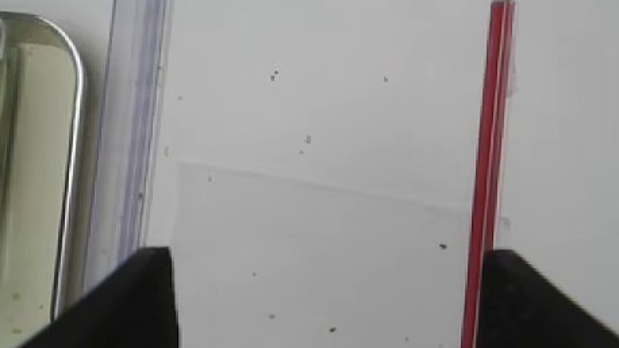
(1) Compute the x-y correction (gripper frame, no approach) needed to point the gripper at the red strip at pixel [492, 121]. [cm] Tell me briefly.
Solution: Shift 7.6 cm to the right and 3.9 cm down.
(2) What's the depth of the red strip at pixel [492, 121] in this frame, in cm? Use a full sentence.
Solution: Seen from the camera, the red strip at pixel [492, 121] lies at a depth of 30.4 cm.
